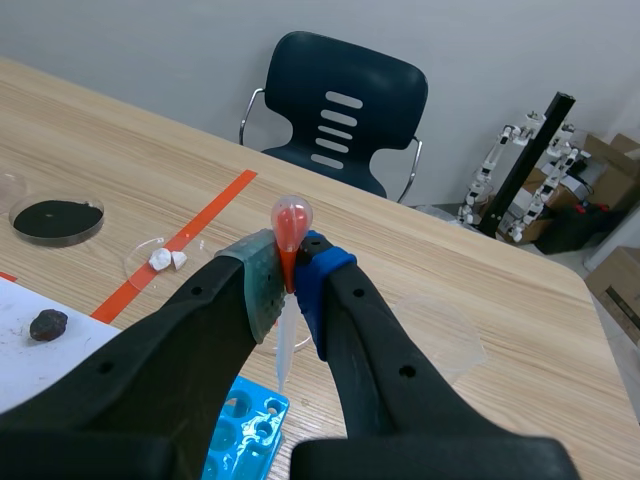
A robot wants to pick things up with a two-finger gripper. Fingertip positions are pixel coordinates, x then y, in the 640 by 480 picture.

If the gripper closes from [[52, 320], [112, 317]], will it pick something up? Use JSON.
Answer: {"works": false, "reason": "finger_hits_object"}

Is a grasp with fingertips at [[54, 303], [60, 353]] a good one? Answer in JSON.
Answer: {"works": true}

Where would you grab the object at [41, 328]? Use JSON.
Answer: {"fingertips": [[38, 304], [63, 356]]}

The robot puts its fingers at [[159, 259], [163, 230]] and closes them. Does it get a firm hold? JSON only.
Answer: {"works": false, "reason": "finger_hits_object"}

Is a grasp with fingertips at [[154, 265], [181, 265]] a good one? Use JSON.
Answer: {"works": false, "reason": "too_narrow"}

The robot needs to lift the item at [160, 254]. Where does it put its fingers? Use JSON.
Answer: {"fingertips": [[129, 260], [205, 264]]}

